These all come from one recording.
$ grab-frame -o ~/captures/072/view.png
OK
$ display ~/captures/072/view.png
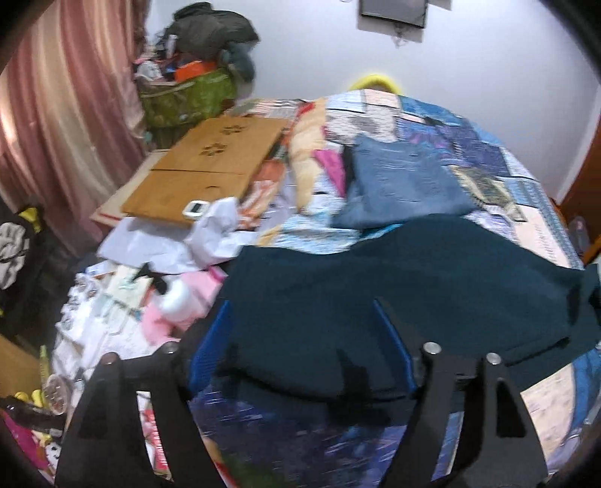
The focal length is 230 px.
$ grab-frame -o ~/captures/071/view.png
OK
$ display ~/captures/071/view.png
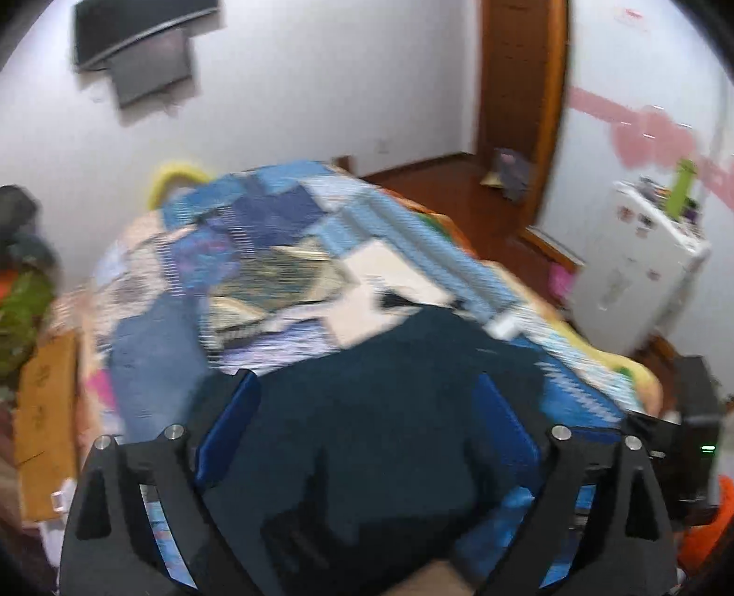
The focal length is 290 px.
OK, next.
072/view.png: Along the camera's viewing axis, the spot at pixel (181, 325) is 0.340 meters out.
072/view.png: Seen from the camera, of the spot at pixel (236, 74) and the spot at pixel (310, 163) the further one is the spot at pixel (236, 74).
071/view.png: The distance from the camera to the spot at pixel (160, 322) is 0.415 meters.
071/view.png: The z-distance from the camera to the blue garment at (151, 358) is 0.363 meters.
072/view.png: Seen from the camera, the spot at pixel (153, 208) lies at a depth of 0.455 meters.
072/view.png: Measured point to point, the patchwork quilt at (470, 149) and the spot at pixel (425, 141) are 0.168 meters apart.
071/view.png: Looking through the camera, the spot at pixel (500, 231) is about 1.438 meters away.
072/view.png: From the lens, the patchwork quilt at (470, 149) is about 0.564 meters away.
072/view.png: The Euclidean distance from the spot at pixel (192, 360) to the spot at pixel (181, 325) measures 0.337 meters.
